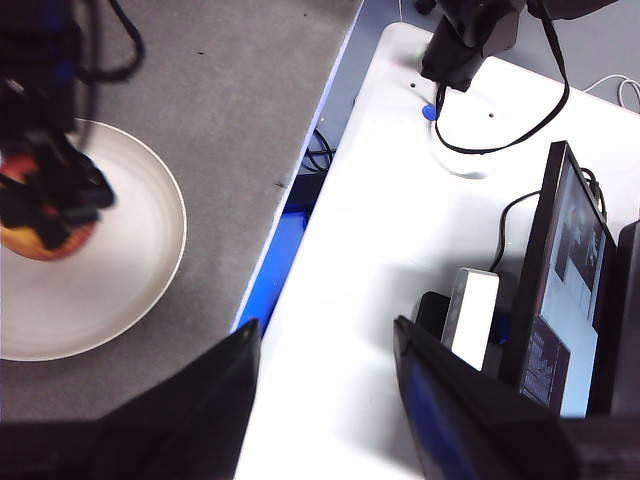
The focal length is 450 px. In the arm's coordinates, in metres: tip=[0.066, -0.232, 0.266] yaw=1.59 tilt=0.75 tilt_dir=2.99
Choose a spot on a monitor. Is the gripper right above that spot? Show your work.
Monitor: pixel (565, 290)
Where the gripper would land: (280, 389)
Offset right in the picture ~ 0.201 m
Offset up in the picture ~ 0.065 m
Picture right, in the arm's axes = (cos(yaw), sin(yaw)) = (cos(1.59), sin(1.59)) = (-0.019, 1.000)
Picture up, in the arm's axes = (-sin(yaw), cos(yaw)) = (-1.000, -0.019)
Move = offset right * picture right + offset up * picture up = 0.201 * (-0.019, 1.000) + 0.065 * (-1.000, -0.019) = (-0.069, 0.200) m
New position = tip + move = (0.066, -0.232) + (-0.069, 0.200) = (-0.003, -0.032) m
Distance to move = sqrt((-0.069)**2 + 0.200**2) = 0.212 m
Lined up (within 0.02 m)? 0.212 >= 0.02, so no
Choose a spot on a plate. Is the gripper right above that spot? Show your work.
Plate: pixel (111, 271)
Where the gripper would land: (280, 389)
Offset right in the picture ~ -0.140 m
Offset up in the picture ~ 0.092 m
Picture right, in the arm's axes = (cos(yaw), sin(yaw)) = (cos(1.59), sin(1.59)) = (-0.019, 1.000)
Picture up, in the arm's axes = (-sin(yaw), cos(yaw)) = (-1.000, -0.019)
Move = offset right * picture right + offset up * picture up = -0.140 * (-0.019, 1.000) + 0.092 * (-1.000, -0.019) = (-0.089, -0.142) m
New position = tip + move = (0.066, -0.232) + (-0.089, -0.142) = (-0.023, -0.374) m
Distance to move = sqrt((-0.089)**2 + (-0.142)**2) = 0.168 m
Lined up (within 0.02 m)? 0.168 >= 0.02, so no
